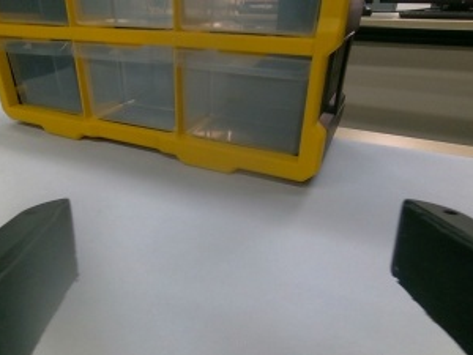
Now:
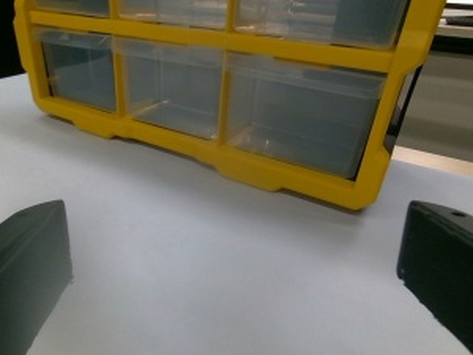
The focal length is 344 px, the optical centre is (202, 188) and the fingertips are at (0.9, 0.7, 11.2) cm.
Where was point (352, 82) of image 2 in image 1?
[285, 66]
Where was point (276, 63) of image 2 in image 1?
[221, 56]
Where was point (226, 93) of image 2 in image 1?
[181, 87]
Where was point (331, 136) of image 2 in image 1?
[276, 118]
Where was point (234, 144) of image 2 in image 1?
[191, 133]
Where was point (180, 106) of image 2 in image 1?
[145, 105]
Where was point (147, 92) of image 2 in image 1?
[112, 94]
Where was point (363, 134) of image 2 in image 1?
[300, 113]
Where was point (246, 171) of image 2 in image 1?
[205, 156]
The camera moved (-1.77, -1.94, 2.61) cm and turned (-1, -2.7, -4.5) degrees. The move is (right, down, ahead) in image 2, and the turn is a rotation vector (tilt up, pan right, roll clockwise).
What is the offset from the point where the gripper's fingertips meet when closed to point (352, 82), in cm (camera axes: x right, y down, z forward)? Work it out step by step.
Same point in image 1: (285, 66)
Lens distortion: small
Corrected for the turn = (285, 66) rotated by (1, 2.7, 4.5) degrees = (313, 65)
Shift in x = 313 - 352 = -39 px
Pixels from centre = 313 - 202 = 111 px
Depth = (focal length × move right - pixels from centre × move ahead) / shift = (344 × (-1.77) - 111 × 2.61) / (-39) = (-608.88 - 289.71) / (-39) = -898.59 / (-39) = 23.0 cm
Right of the camera ≈ 10.2 cm
Down from the camera ≈ -7.2 cm
From the fingertips = (right, down, depth) - fingertips = (10.2, -7.2, 23.0) - (0.9, 0.7, 11.2) = (9.3, -7.9, 11.8) cm
Between the fingers? no
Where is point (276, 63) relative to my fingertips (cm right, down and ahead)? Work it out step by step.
Same point in image 1: (221, 56)
Lens distortion: small
Corrected for the turn = (221, 56) rotated by (1, 2.7, 4.5) degrees = (248, 51)
Shift in x = 248 - 276 = -28 px
Pixels from centre = 248 - 202 = 46 px
Depth = (focal length × move right - pixels from centre × move ahead) / shift = (344 × (-1.77) - 46 × 2.61) / (-28) = (-608.88 - 120.06) / (-28) = -728.94 / (-28) = 26.0 cm
Right of the camera = (x - centre x) × depth / focal length = (276 - 202) × 26.0 / 344 = 5.6 cm
Down from the camera = (y - centre y) × depth / focal length = (63 - 188) × 26.0 / 344 = -9.4 cm
From the fingertips = (right, down, depth) - fingertips = (5.6, -9.4, 26.0) - (0.9, 0.7, 11.2) = (4.7, -10.1, 14.8) cm
Between the fingers? no
